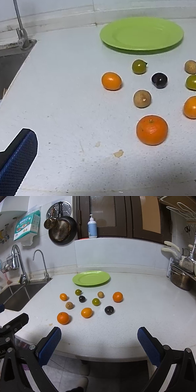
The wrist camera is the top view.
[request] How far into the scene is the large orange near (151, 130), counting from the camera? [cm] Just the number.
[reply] 25
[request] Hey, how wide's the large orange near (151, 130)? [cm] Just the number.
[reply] 4
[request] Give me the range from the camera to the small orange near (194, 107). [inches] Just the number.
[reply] 11
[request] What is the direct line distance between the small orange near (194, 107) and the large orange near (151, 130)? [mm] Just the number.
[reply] 78
